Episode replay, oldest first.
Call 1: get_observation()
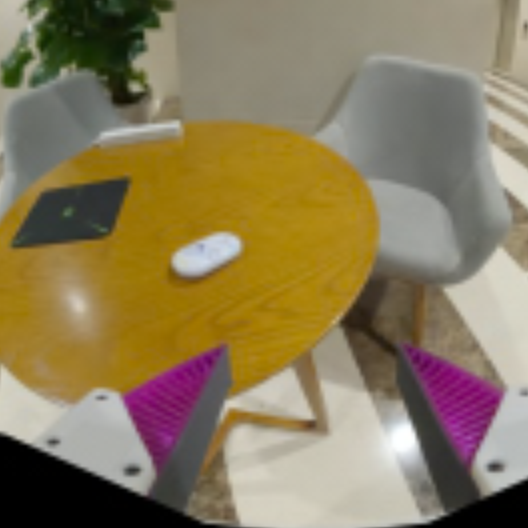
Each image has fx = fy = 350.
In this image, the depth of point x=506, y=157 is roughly 244.3 centimetres.
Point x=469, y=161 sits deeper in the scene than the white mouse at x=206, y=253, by 54.6 centimetres.
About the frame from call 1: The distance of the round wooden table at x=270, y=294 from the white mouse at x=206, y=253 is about 10.9 centimetres.
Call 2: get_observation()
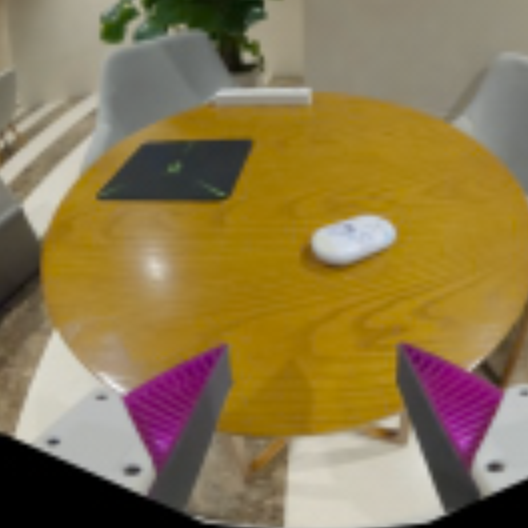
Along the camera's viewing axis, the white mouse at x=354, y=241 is 38.6 centimetres out.
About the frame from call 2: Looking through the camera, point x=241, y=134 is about 66.3 centimetres away.
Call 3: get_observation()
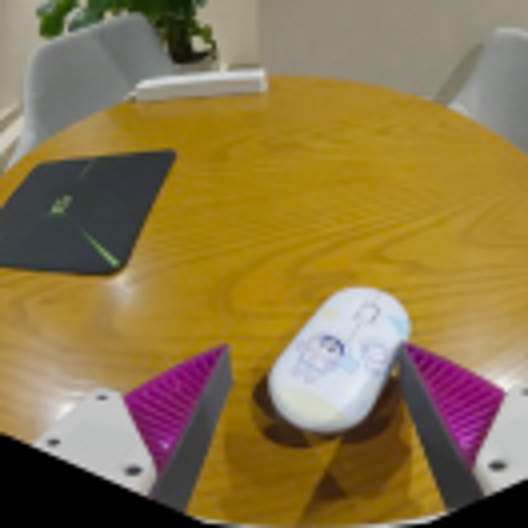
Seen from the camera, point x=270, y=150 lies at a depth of 39.5 centimetres.
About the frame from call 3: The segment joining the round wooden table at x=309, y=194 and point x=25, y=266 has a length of 29.8 centimetres.
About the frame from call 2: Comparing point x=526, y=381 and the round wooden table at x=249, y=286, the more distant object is point x=526, y=381.
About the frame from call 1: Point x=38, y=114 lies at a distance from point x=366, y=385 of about 169.1 centimetres.
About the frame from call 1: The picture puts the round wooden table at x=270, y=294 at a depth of 46.3 centimetres.
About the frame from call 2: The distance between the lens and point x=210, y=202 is 50.6 centimetres.
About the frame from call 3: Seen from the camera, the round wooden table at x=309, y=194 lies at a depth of 33.0 centimetres.
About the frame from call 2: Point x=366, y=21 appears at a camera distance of 95.6 centimetres.
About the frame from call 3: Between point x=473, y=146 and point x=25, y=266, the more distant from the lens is point x=473, y=146.
